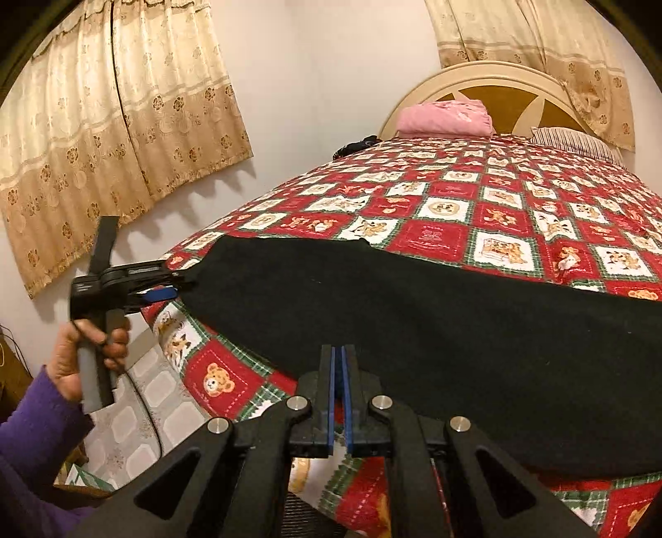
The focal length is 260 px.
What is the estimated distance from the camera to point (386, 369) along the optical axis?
6.20 inches

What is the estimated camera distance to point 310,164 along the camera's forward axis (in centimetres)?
191.1

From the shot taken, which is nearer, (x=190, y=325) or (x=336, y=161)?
(x=190, y=325)

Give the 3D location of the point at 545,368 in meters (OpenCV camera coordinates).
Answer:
(0.138, 0.055, 0.116)

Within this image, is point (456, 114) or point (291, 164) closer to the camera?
point (456, 114)

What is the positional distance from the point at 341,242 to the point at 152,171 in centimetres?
125.7

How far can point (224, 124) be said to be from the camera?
1192mm

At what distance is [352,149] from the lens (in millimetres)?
1624

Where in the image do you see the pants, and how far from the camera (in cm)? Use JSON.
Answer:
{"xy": [414, 323], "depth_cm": 18.1}

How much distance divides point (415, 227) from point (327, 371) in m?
0.282

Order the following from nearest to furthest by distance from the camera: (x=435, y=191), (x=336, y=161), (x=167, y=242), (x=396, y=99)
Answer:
(x=435, y=191) < (x=336, y=161) < (x=167, y=242) < (x=396, y=99)

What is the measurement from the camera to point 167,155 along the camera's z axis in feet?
3.182

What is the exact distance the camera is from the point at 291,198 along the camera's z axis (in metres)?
0.600

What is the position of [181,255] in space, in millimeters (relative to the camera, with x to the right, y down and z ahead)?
(-321, -61, 464)

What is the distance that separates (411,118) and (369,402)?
5.249 feet

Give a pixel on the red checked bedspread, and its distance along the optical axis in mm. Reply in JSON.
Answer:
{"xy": [455, 207], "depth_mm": 356}

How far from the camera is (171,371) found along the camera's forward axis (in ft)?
3.376

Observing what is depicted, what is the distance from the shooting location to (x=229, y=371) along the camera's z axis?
20.1 centimetres

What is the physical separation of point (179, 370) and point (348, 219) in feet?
1.074
